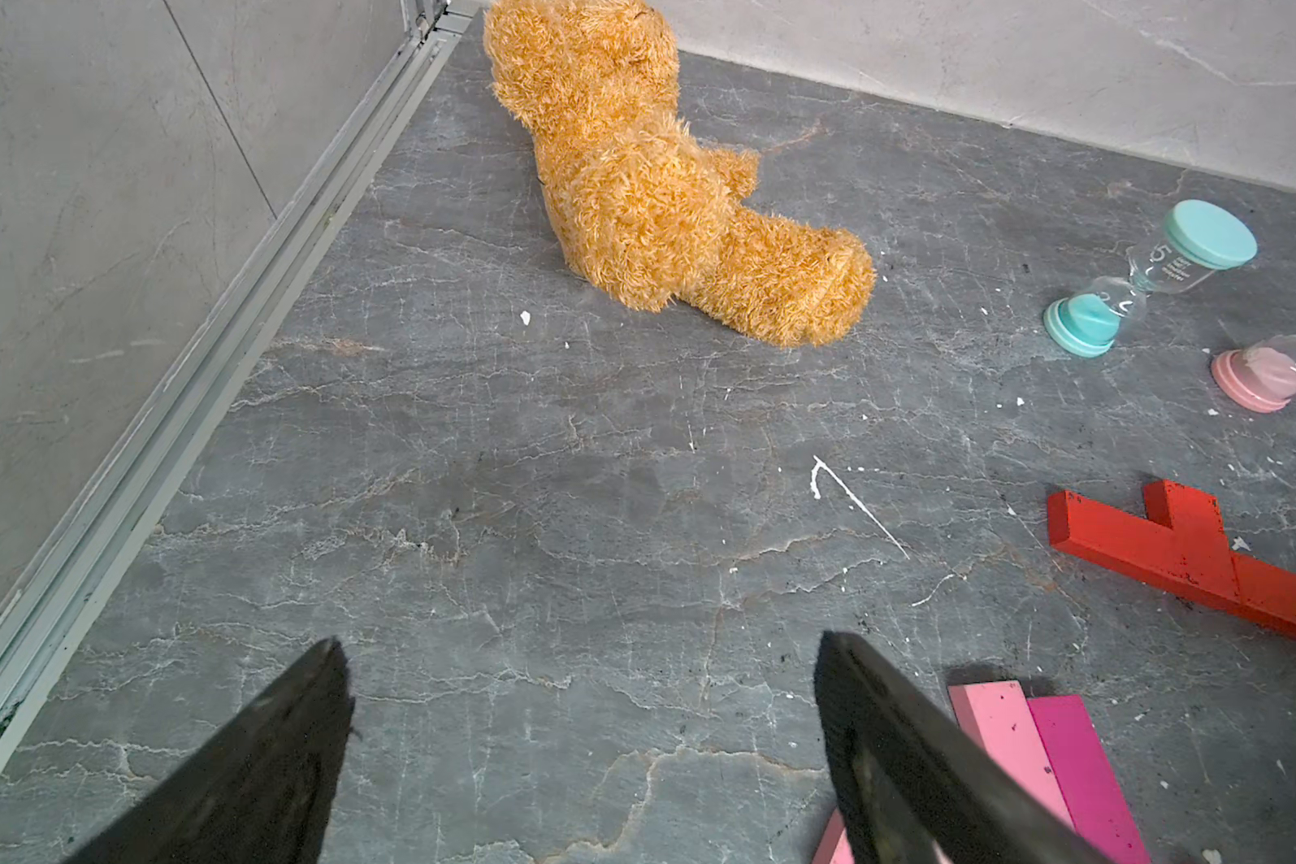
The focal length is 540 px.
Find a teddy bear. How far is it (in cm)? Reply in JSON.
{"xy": [657, 231], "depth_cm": 21.5}
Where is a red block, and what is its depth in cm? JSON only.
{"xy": [1172, 553], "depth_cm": 30.0}
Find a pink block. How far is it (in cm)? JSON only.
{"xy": [1085, 776], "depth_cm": 24.5}
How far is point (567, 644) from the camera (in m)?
0.269
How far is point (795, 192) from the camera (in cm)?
43.1
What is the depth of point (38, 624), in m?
0.275
